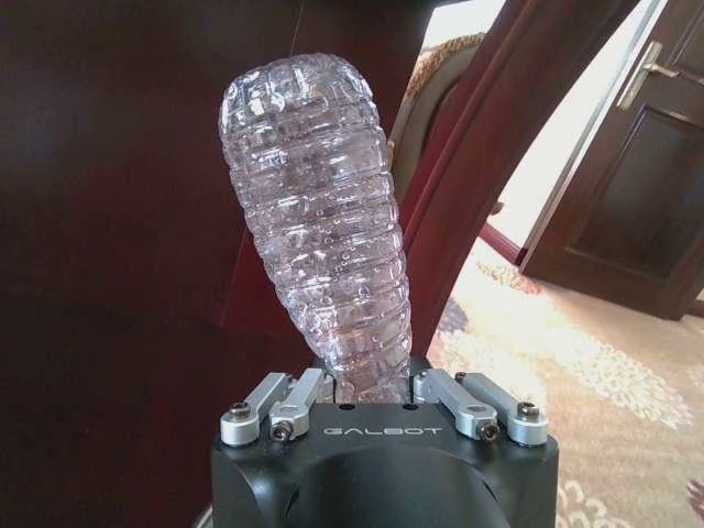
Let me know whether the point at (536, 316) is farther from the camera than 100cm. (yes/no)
yes
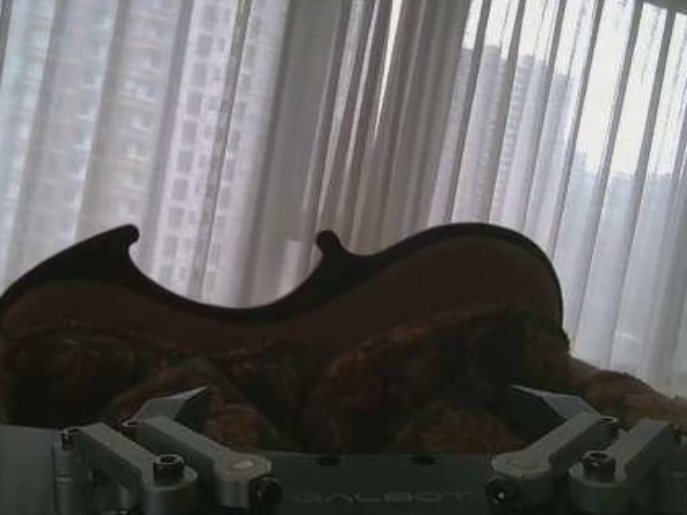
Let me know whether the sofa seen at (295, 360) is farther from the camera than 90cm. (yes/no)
yes
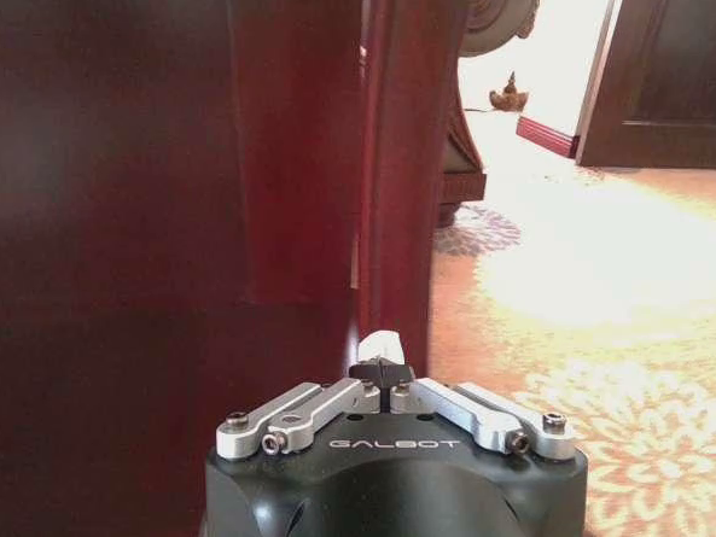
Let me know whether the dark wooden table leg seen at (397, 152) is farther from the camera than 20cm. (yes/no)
yes
